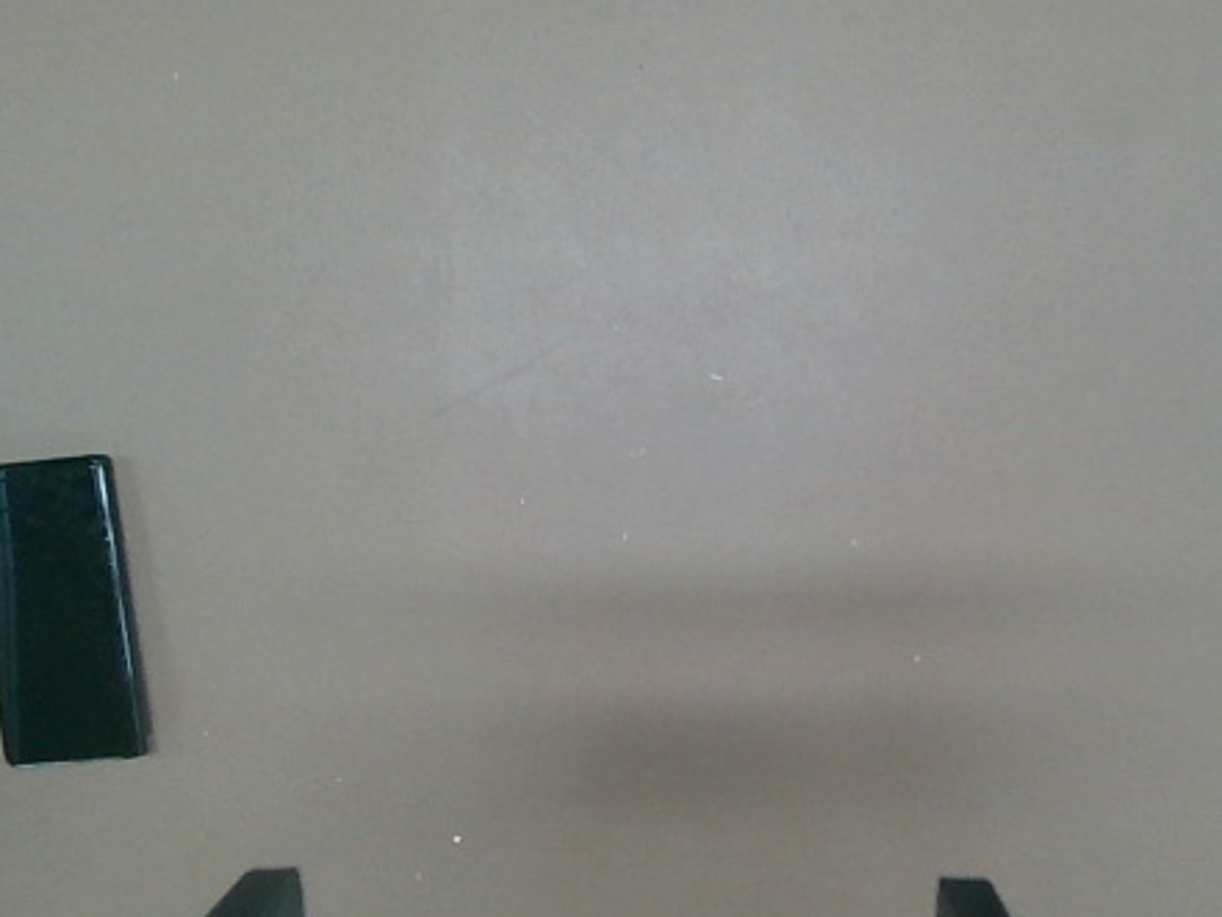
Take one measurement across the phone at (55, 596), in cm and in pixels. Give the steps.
Actual span: about 15.7 cm
Edge pixels: (36, 461), (79, 760)
Apparent span = sqrt((79 - 36)^2 + (760 - 461)^2) = 302 px
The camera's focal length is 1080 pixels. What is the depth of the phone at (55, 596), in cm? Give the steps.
Distance from the camera = focal length * actual span / apparent span = 1080 * 15.7 / 302 = 56.1 cm
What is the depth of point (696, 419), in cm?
54.3
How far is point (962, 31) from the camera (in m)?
0.523
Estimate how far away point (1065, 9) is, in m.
0.522
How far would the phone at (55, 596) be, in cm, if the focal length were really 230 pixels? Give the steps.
Distance from the camera = focal length * actual span / apparent span = 230 * 15.7 / 302 = 12.0 cm
